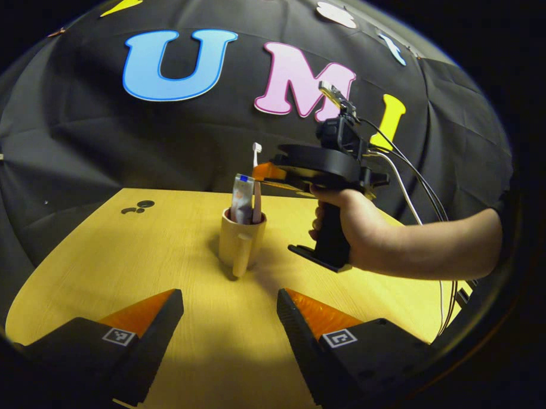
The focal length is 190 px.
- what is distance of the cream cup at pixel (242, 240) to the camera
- Approx. 10.0 inches.
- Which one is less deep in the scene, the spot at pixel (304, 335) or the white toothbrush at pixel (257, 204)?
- The spot at pixel (304, 335).
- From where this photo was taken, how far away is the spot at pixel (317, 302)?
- Approx. 4.6 inches.
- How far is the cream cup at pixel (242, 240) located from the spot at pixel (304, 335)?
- Approx. 7.4 inches.
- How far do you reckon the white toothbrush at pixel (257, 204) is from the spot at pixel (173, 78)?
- Approx. 17.2 inches.
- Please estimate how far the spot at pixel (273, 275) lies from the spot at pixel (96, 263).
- Approx. 13.0 inches.
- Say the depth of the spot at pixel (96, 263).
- Approx. 8.4 inches.
